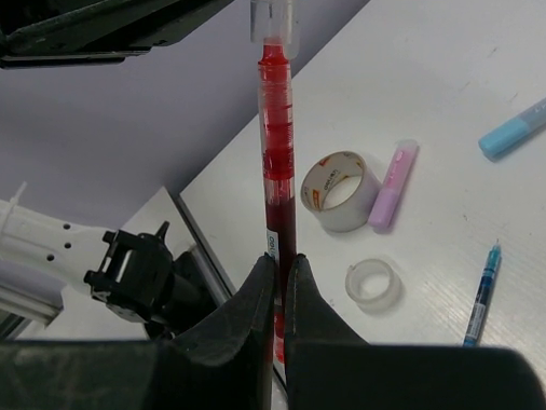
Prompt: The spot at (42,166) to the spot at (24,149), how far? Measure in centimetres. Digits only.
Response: 3.6

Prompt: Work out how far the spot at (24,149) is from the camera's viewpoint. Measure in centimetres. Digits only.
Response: 66.0

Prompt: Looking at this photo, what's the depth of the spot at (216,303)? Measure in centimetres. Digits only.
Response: 52.8

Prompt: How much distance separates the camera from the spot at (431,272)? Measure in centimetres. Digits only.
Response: 39.3

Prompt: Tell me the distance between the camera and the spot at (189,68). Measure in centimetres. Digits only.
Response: 70.7

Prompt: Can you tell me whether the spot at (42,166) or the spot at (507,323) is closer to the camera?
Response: spot at (507,323)

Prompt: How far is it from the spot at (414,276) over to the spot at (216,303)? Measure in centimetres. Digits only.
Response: 24.9

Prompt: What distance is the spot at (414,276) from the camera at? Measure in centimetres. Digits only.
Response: 39.9

